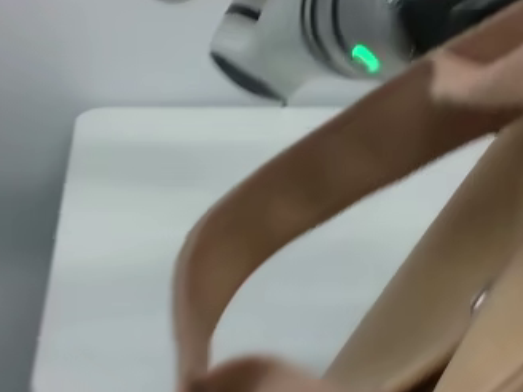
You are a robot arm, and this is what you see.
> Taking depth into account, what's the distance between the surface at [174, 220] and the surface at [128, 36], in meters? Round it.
Somewhere around 0.20 m.
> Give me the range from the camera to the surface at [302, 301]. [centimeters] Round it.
Looks like 63 cm.
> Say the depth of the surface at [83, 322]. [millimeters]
About 603 mm.
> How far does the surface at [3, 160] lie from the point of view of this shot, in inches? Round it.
I'd estimate 34 in.
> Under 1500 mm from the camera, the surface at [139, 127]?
yep
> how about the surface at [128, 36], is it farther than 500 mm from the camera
yep
